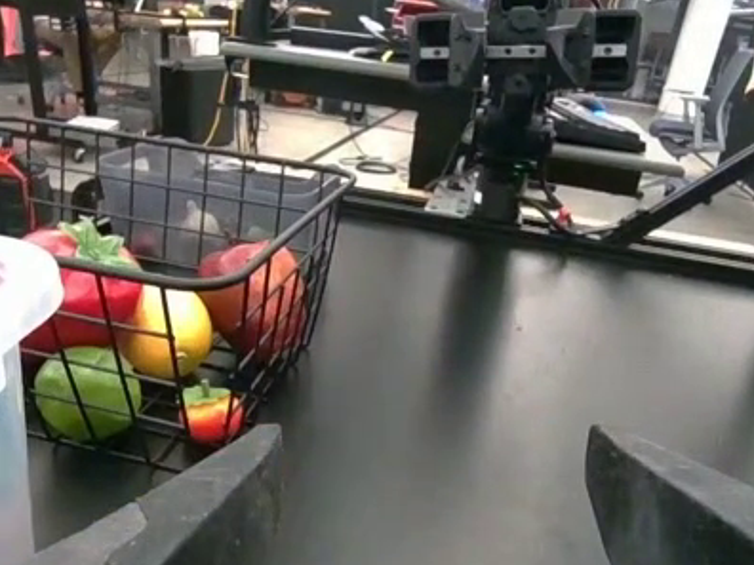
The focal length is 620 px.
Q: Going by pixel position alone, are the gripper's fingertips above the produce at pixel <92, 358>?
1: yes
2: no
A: 2: no
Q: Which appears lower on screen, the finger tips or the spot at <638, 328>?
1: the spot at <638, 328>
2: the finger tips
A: 2: the finger tips
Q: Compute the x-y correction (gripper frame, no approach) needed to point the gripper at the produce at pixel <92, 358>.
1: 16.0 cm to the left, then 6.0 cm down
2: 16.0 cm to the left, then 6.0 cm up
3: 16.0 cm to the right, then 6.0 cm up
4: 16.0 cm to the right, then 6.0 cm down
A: 1: 16.0 cm to the left, then 6.0 cm down
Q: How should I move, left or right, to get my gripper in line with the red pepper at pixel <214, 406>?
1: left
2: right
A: 1: left
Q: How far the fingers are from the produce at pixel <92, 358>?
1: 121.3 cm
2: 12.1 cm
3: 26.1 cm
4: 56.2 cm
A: 3: 26.1 cm
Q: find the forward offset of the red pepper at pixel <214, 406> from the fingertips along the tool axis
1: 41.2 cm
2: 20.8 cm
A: 2: 20.8 cm
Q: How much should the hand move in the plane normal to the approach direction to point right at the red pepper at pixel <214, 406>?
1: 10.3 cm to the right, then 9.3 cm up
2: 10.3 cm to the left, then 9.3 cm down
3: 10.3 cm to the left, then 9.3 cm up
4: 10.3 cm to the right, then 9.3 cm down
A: 2: 10.3 cm to the left, then 9.3 cm down
